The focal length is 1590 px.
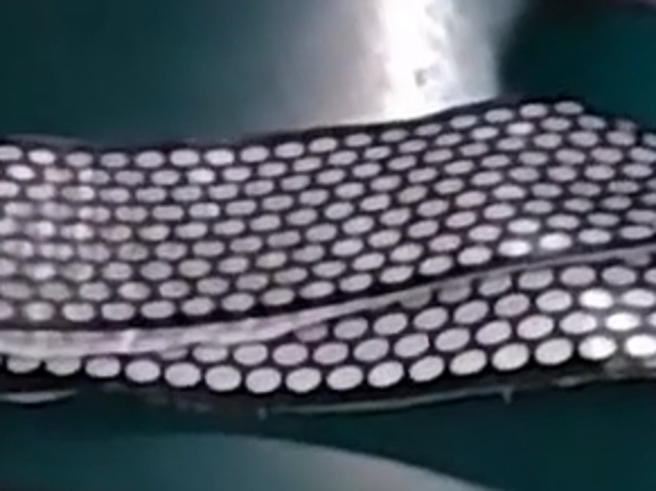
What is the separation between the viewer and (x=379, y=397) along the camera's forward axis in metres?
0.439

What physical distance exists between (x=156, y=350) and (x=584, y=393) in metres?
0.121

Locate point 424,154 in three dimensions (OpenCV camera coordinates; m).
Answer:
(0.031, -0.029, 0.513)

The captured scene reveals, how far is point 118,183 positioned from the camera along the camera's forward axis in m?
0.507

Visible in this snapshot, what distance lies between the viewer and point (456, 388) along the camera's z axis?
1.433ft

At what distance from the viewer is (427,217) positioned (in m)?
0.482

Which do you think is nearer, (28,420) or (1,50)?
(28,420)

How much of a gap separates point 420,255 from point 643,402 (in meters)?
0.079

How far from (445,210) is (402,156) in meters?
0.036

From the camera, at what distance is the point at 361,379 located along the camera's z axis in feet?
1.476

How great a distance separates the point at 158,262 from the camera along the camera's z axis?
0.475 meters

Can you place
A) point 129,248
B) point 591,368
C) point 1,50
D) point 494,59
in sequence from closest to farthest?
point 591,368 < point 129,248 < point 494,59 < point 1,50

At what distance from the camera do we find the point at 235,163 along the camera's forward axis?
0.517 metres

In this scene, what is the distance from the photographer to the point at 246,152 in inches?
20.44

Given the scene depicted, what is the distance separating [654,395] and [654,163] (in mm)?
97

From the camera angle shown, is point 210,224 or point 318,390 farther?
point 210,224

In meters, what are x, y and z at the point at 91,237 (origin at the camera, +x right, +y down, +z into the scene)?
(-0.072, -0.002, 0.481)

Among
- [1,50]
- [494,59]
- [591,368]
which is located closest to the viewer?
[591,368]

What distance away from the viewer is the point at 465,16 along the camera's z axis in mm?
609

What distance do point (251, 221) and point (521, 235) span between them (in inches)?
3.31

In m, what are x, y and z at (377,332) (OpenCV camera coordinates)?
(0.014, 0.025, 0.455)

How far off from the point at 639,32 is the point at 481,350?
0.198m

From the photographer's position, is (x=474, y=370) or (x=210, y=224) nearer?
(x=474, y=370)
